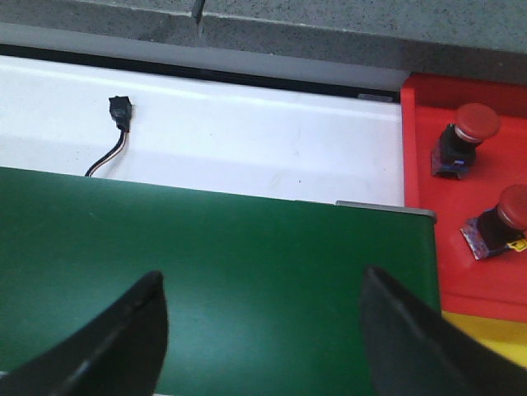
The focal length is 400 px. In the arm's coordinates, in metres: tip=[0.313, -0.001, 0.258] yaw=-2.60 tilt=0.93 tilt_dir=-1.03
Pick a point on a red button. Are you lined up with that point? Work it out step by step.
Red button: pixel (478, 121)
Going straight down, the gripper lands at: (271, 383)
Error right in the picture ~ 0.183 m
Error up in the picture ~ 0.201 m
Picture right, in the arm's axes = (cos(yaw), sin(yaw)) = (cos(-2.60), sin(-2.60)) = (-0.857, -0.516)
Picture up, in the arm's axes = (-sin(yaw), cos(yaw)) = (0.516, -0.857)
Move = error right * picture right + error up * picture up = 0.183 * (-0.857, -0.516) + 0.201 * (0.516, -0.857) = (-0.053, -0.267) m
New position = tip + move = (0.313, -0.001) + (-0.053, -0.267) = (0.260, -0.268) m
Length of the move = sqrt((-0.053)**2 + (-0.267)**2) = 0.272 m
Lined up (within 0.02 m)? 0.272 >= 0.02, so no
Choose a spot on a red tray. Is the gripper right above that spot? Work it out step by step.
Red tray: pixel (487, 288)
Going straight down, the gripper lands at: (271, 383)
Error right in the picture ~ 0.189 m
Error up in the picture ~ 0.081 m
Picture right, in the arm's axes = (cos(yaw), sin(yaw)) = (cos(-2.60), sin(-2.60)) = (-0.857, -0.516)
Picture up, in the arm's axes = (-sin(yaw), cos(yaw)) = (0.516, -0.857)
Move = error right * picture right + error up * picture up = 0.189 * (-0.857, -0.516) + 0.081 * (0.516, -0.857) = (-0.120, -0.167) m
New position = tip + move = (0.313, -0.001) + (-0.120, -0.167) = (0.193, -0.168) m
Length of the move = sqrt((-0.120)**2 + (-0.167)**2) = 0.206 m
Lined up (within 0.02 m)? 0.206 >= 0.02, so no
